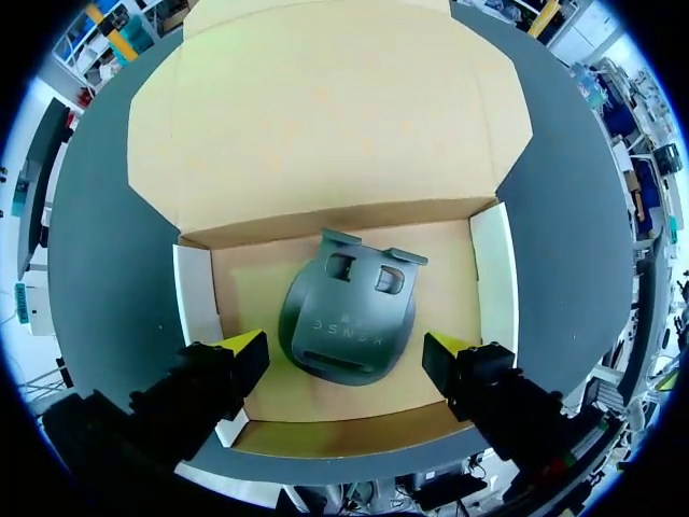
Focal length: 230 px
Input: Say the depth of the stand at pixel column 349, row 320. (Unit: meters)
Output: 0.118 meters
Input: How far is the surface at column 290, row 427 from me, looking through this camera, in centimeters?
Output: 12.6 centimeters
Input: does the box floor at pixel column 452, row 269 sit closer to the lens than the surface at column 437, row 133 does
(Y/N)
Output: N
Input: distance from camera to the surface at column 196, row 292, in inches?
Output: 4.7 inches
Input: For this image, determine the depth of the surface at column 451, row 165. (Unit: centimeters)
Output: 10.1 centimeters
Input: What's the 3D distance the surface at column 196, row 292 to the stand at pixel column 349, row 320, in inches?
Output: 3.8 inches
